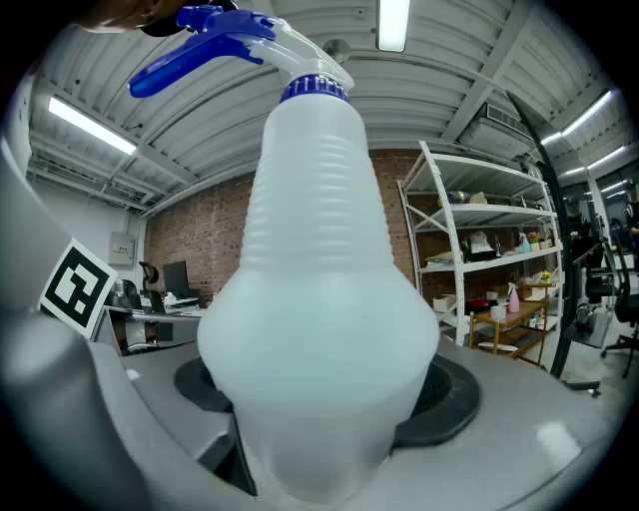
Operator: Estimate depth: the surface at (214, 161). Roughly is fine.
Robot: Around 1.8 m
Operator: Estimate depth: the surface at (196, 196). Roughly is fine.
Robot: Around 1.9 m
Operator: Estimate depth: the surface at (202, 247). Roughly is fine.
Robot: Around 1.8 m
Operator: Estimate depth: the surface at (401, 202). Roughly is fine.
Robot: Around 1.5 m
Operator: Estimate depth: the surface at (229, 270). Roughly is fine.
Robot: Around 1.7 m
